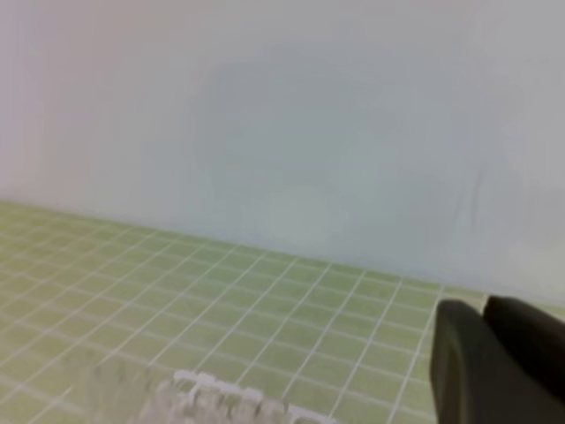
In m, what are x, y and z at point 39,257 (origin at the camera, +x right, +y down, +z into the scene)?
(-0.329, 0.043, 0.762)

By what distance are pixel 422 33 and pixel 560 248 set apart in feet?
0.893

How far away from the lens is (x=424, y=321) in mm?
588

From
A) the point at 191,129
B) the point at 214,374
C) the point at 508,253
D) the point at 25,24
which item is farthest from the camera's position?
the point at 25,24

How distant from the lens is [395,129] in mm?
609

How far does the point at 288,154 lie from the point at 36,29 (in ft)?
1.375

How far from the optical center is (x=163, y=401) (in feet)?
1.309

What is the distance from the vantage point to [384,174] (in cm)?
63.8

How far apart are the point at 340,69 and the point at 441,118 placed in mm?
125

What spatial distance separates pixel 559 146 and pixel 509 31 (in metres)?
0.124

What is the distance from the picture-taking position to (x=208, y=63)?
0.679m

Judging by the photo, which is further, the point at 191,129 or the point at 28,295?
the point at 191,129

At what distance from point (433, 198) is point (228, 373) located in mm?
305

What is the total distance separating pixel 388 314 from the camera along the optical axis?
23.61 inches

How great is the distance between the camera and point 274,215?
0.734 meters

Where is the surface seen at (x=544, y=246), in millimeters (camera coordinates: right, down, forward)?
(295, 22, 589)

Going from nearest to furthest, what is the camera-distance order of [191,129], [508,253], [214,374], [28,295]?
[214,374]
[508,253]
[28,295]
[191,129]

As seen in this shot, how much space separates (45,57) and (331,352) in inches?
23.57

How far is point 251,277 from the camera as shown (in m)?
0.685

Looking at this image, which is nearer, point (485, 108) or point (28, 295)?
point (485, 108)

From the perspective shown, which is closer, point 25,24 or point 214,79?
point 214,79

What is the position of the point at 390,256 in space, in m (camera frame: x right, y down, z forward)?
(0.148, 0.037, 0.679)

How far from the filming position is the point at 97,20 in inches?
28.60
